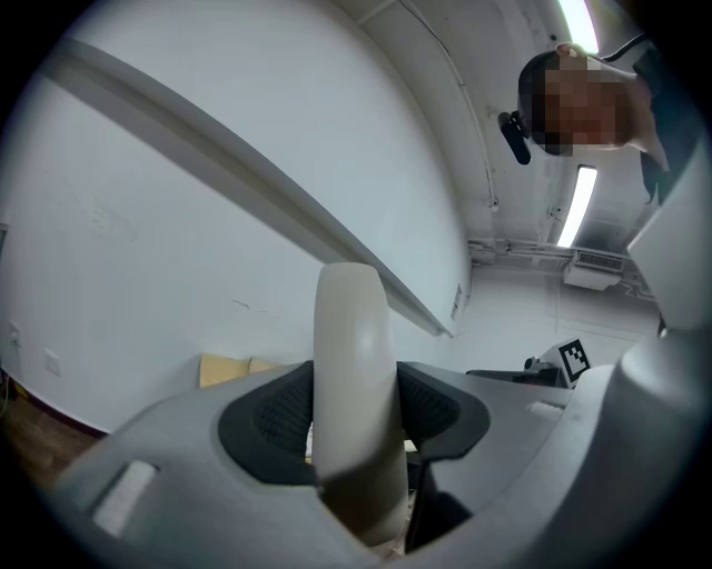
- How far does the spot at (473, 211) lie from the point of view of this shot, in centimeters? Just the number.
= 204.6
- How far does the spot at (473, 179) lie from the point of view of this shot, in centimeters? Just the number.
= 162.6
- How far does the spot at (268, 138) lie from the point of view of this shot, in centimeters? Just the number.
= 46.2
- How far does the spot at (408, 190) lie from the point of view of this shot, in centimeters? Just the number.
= 111.1
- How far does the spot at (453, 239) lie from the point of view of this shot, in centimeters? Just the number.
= 196.5
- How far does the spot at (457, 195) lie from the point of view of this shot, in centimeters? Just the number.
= 194.0
